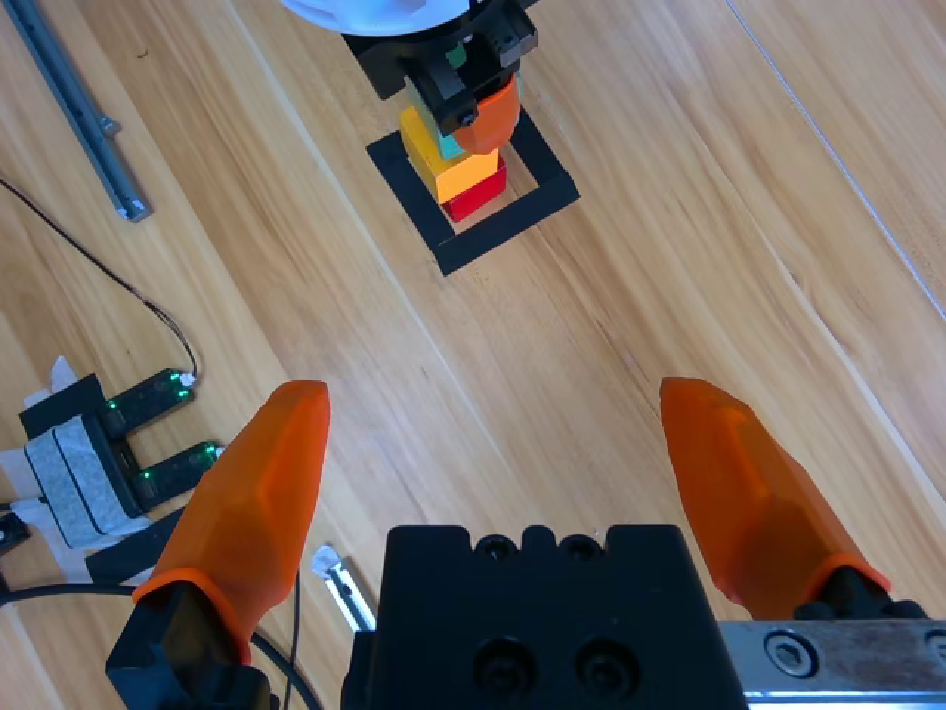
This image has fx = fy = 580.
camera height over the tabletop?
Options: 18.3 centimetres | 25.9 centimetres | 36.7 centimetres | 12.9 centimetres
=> 36.7 centimetres
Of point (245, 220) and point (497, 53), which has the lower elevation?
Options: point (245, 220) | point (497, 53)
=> point (245, 220)
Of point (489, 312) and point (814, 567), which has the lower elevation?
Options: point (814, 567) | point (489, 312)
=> point (489, 312)
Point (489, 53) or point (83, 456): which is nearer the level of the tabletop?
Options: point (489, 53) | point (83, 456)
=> point (83, 456)
